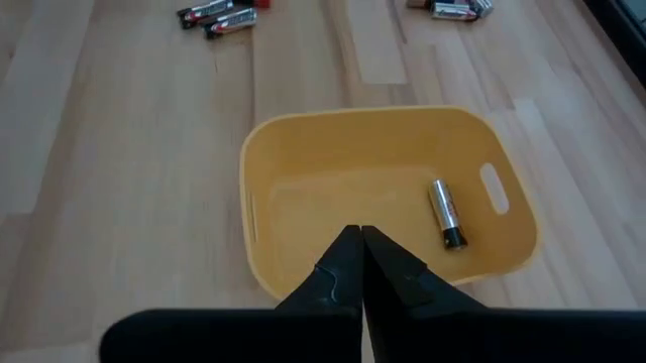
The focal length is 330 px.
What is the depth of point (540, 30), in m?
0.352
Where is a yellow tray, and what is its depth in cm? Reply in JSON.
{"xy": [341, 166], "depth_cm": 24.0}
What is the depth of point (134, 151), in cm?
23.1
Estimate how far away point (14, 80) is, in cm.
24.4
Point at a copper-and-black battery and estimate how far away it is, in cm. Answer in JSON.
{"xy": [442, 205], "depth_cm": 22.7}
